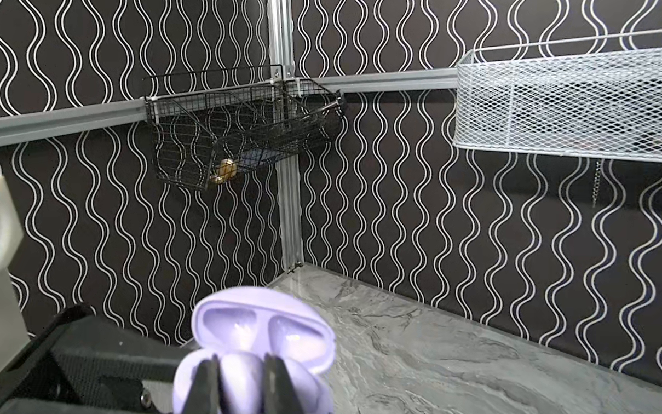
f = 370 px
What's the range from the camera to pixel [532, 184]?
664 millimeters
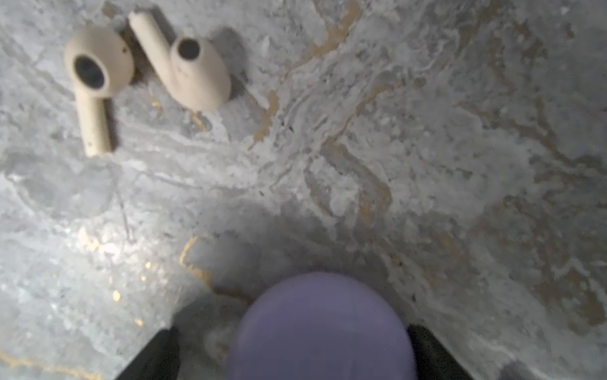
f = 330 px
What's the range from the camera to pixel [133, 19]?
80 millimeters
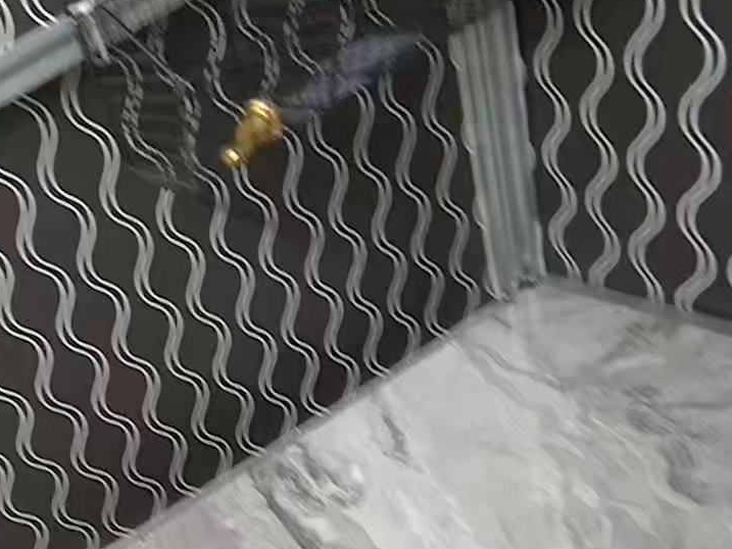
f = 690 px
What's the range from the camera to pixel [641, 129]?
723 millimeters
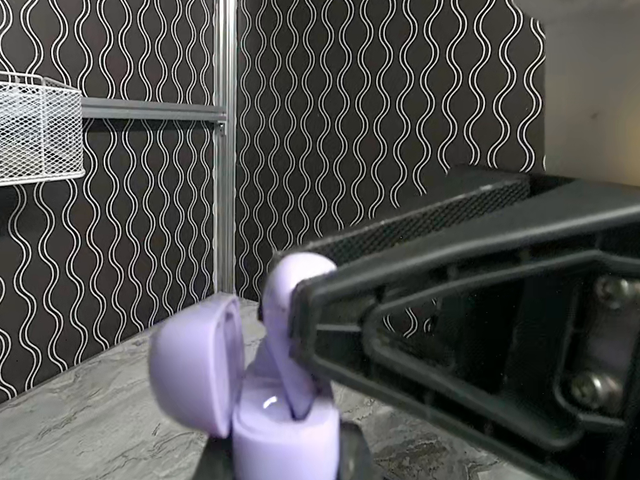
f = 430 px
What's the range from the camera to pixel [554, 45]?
123 millimeters
